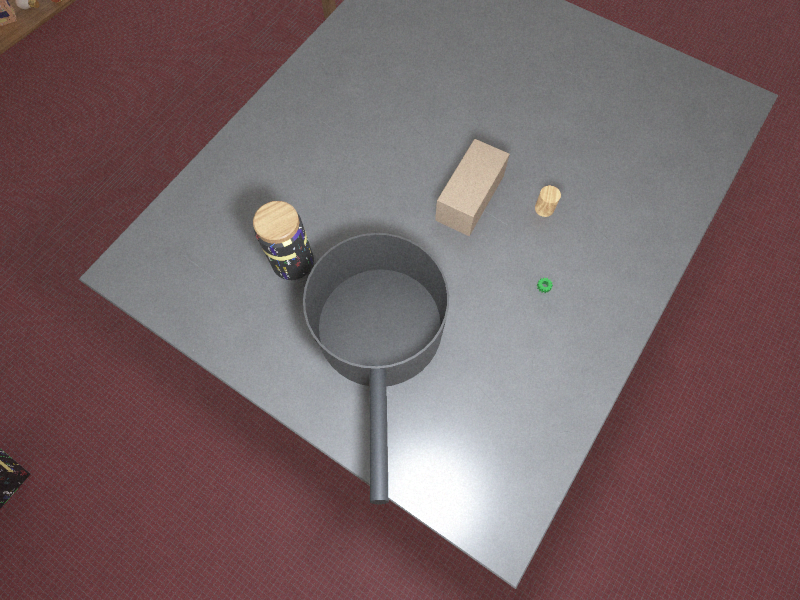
depth to the cylinder at pixel column 547, row 201	92.1 cm
camera range to the box at pixel column 471, row 187	90.8 cm
camera-nearest of pixel column 488, row 105 and the jar at pixel column 283, row 240	the jar at pixel column 283, row 240
depth of the pot at pixel column 377, row 322	88.9 cm
pixel column 721, row 28 camera depth	209.4 cm
